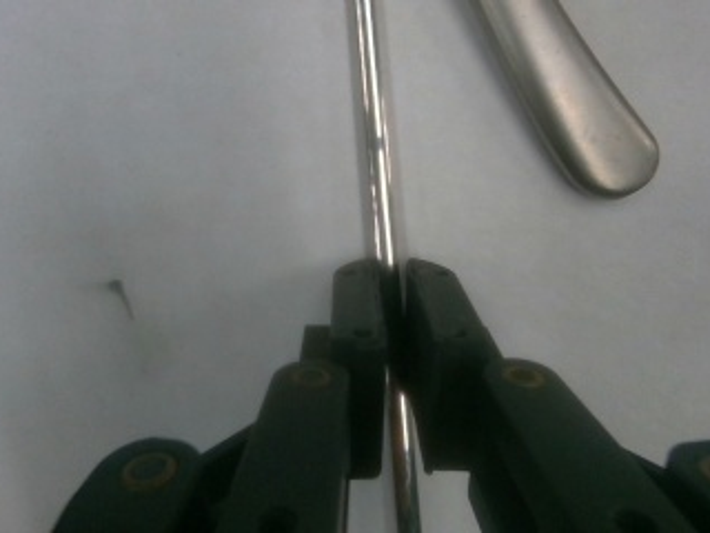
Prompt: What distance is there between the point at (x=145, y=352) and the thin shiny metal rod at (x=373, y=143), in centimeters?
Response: 6.9 cm

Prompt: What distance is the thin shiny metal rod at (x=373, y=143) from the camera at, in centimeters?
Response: 10.4 cm

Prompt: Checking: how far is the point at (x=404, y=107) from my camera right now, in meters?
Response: 0.104 m

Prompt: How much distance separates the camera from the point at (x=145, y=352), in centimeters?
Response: 10.8 cm

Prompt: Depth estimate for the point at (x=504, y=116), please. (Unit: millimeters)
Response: 105 mm

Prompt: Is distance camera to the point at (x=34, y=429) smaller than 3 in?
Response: no

